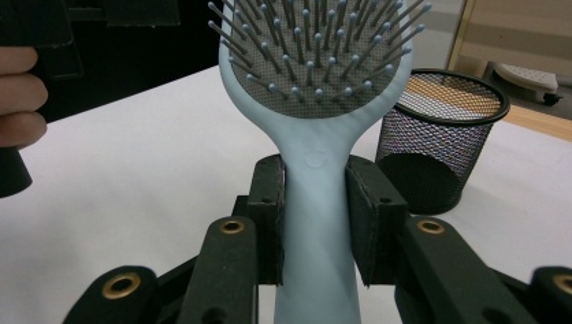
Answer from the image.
Give me the range from the camera to the point at (543,129). (Unit: centimeters)
Answer: 37.0 centimeters
Find which of the point at (386,168) and the point at (457,309) lies farther from the camera.
Answer: the point at (386,168)
What is the Euclidean distance between the point at (36,249) and the point at (471,134)? (Unit: centimeters)
Answer: 35.8 centimeters
What's the camera depth reading for the point at (426,63)? (Unit: centimeters)
Answer: 140.0 centimeters
Depth of the point at (471,134) from the viewer? (Unit: centimeters)
Answer: 20.6 centimeters
which one is more distant the point at (437,267) or the point at (36,249)
Answer: the point at (36,249)
